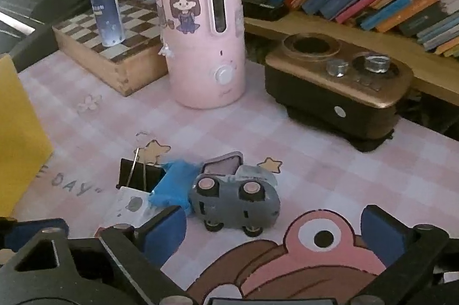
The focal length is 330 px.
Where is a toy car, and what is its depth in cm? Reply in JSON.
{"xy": [231, 193], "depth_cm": 20.3}
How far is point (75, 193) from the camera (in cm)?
24.7
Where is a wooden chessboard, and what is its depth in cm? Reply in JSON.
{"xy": [131, 64], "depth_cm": 34.7}
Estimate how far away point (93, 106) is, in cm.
34.7
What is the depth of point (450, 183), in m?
0.25
